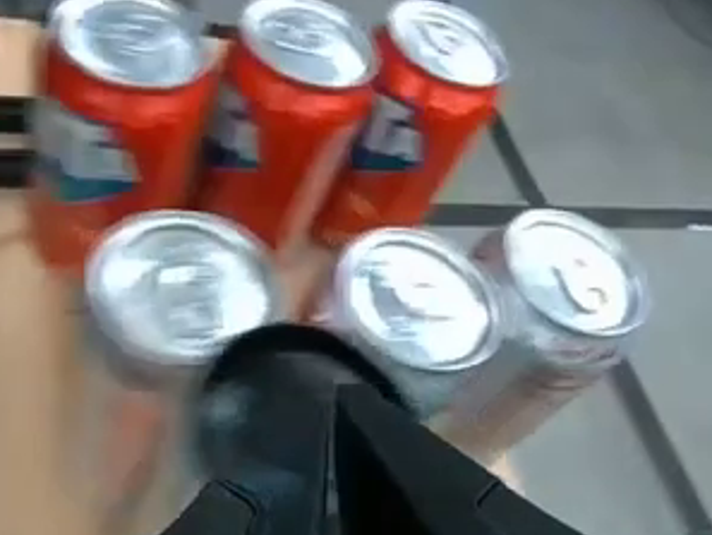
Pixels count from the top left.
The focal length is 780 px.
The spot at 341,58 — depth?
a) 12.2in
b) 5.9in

a)

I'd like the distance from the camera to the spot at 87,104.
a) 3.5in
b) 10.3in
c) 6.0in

b)

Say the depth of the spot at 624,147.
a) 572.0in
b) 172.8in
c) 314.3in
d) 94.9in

d)

